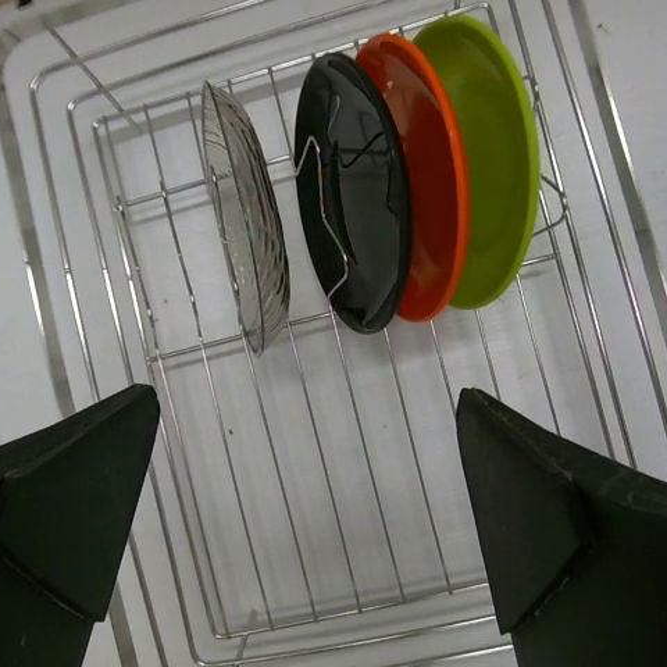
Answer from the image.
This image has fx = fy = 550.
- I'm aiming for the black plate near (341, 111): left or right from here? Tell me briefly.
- Easy: right.
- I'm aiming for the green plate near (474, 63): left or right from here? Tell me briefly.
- Easy: right.
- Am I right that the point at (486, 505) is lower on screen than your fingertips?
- Yes.
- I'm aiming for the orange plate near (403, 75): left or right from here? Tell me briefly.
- Easy: right.
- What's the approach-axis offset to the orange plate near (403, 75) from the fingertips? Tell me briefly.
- Approx. 6.9 inches.
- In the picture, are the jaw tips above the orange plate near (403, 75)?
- No.
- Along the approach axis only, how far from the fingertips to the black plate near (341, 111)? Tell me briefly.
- Close to 7.0 inches.
